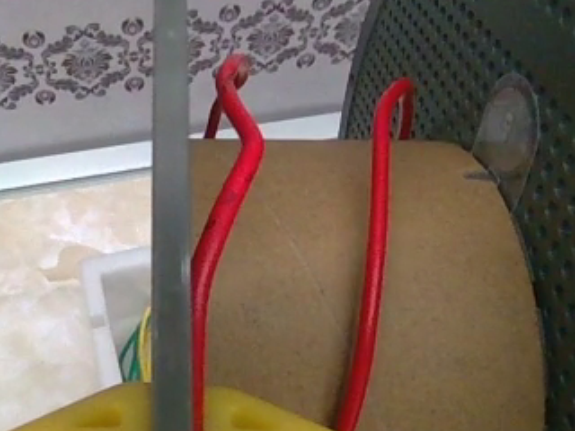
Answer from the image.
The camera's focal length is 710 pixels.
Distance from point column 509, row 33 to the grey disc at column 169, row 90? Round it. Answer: ~8 centimetres
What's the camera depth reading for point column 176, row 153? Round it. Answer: ~6 centimetres
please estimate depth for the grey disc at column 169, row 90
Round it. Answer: ~7 centimetres
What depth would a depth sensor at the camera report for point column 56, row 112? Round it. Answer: ~46 centimetres
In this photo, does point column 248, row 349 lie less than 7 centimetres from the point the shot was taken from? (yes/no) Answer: No
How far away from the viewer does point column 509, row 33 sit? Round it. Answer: ~12 centimetres
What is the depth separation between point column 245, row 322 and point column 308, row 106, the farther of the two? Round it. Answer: ~43 centimetres
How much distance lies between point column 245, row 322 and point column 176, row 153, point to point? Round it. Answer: ~5 centimetres
